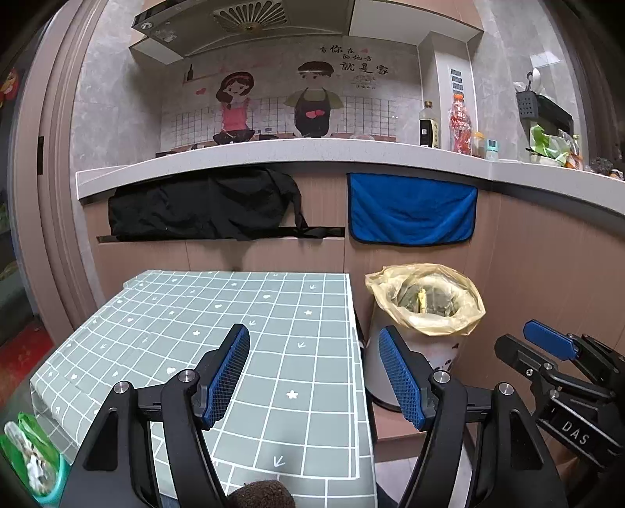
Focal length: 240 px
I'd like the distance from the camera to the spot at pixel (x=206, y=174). 536 mm
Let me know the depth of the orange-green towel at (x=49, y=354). Orange-green towel not found
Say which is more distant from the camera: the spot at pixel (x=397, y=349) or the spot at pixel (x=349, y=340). The spot at pixel (x=349, y=340)
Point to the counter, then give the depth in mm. (x=273, y=156), 502 mm
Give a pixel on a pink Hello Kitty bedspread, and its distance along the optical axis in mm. Not visible
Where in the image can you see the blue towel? (x=410, y=211)
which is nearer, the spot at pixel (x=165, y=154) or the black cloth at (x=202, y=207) The black cloth at (x=202, y=207)
